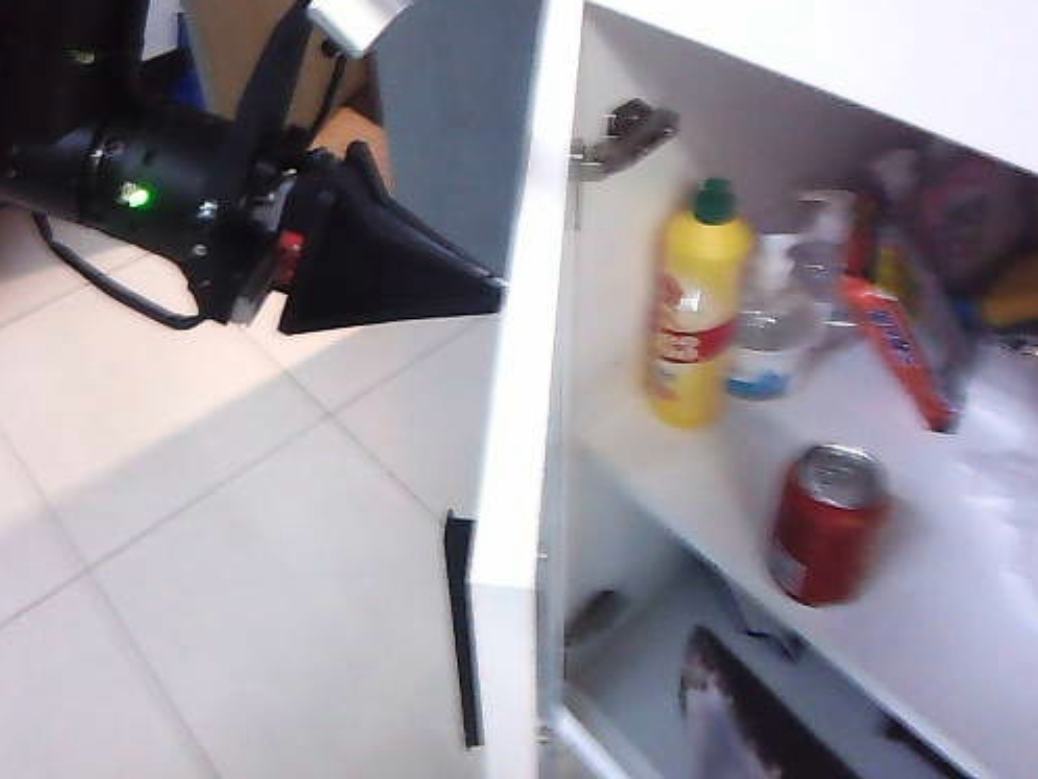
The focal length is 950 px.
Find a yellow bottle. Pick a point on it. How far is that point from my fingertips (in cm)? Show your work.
Where the fingertips would meet: at (303, 644), depth ≈ 9.6 cm
Yellow bottle: at (706, 241), depth ≈ 67.9 cm
Ahead = object depth − fingertip depth = 67.9 − 9.6 = 58.3 cm
Right of the fingertips ≈ 23.4 cm
Down from the fingertips ≈ -6.1 cm
Distance = √(ahead² + right² + down²) = √(58.3² + 23.4² + (-6.1)²) = 63.1 cm
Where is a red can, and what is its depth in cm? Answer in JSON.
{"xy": [832, 502], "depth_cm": 61.0}
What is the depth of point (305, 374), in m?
1.590
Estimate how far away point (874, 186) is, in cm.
81.1
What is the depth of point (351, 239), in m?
0.342
